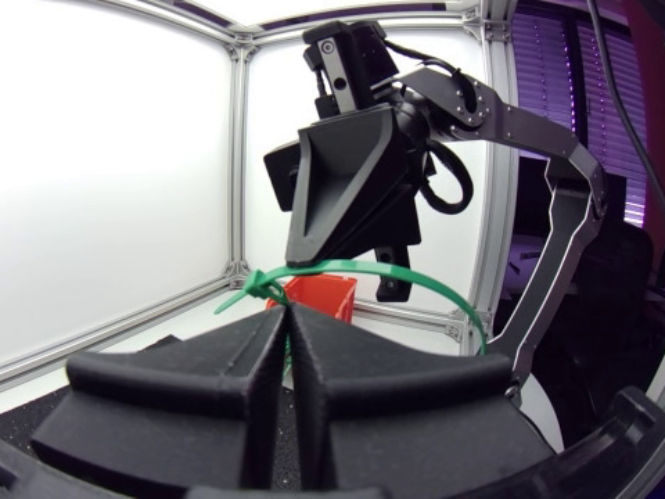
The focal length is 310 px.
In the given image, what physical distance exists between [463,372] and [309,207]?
0.084 meters

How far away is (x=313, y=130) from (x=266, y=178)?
77.8cm

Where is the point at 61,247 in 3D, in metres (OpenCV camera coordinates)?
(-0.527, 0.007, 0.449)

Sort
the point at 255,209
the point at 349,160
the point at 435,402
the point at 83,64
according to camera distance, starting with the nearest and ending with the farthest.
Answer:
the point at 435,402 < the point at 349,160 < the point at 83,64 < the point at 255,209

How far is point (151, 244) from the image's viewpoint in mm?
677

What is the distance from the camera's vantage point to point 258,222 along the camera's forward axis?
928mm

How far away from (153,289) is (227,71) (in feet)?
2.195

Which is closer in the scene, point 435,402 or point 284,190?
point 435,402

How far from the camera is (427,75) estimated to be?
0.205m

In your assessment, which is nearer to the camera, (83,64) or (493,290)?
(83,64)

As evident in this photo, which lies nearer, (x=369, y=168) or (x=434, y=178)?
(x=369, y=168)

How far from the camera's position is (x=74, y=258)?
48.1 cm

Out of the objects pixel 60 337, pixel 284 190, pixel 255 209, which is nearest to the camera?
pixel 284 190

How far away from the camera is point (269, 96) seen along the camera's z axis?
32.22 inches

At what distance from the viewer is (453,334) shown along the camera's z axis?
72.2 centimetres

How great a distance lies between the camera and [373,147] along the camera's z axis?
132mm

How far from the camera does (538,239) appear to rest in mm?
1631

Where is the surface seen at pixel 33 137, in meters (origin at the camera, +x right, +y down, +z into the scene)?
(-0.530, -0.194, 0.345)

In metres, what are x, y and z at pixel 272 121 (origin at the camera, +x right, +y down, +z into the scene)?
(-0.166, -0.367, 0.834)

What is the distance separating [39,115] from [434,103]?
0.631 m

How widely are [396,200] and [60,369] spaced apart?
2.209 feet

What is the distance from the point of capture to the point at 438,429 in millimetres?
36

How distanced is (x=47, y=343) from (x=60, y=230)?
0.794 ft
